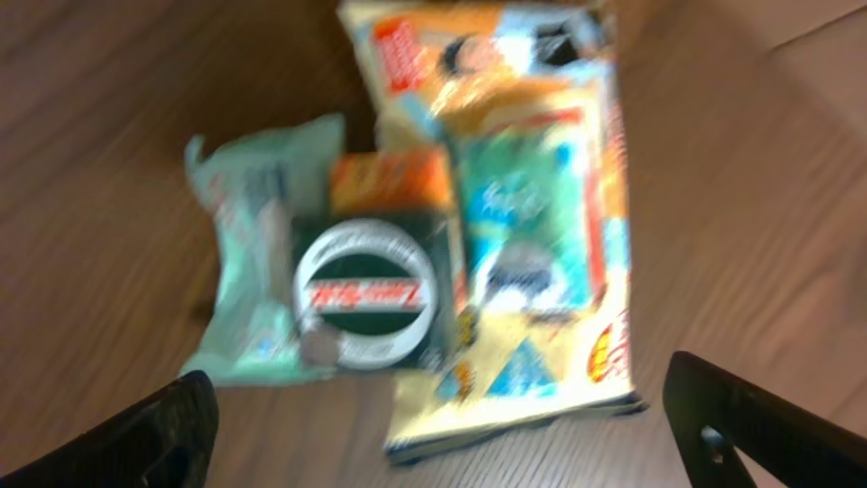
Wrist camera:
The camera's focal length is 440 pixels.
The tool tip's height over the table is 13.5 centimetres.
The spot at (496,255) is 5.2 centimetres above the table.
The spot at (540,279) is 5.4 centimetres above the table.
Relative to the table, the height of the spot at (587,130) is 5.7 centimetres.
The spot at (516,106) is 5.0 centimetres above the table.
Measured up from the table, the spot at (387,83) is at 4.3 centimetres.
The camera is 23.0 centimetres above the table.
